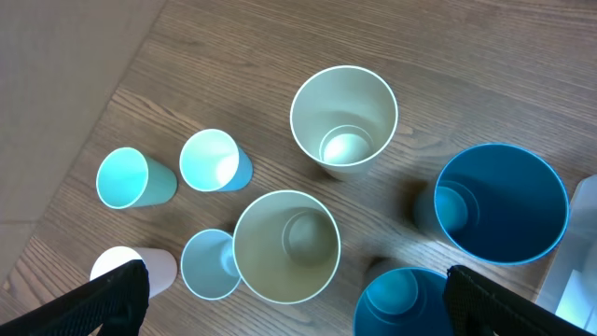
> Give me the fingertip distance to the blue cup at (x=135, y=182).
42.4 centimeters.
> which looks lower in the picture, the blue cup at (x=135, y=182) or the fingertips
The fingertips.
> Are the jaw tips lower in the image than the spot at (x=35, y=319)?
No.
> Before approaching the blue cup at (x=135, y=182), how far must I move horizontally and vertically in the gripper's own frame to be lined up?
Left by 24.2 centimeters / down by 14.1 centimeters.
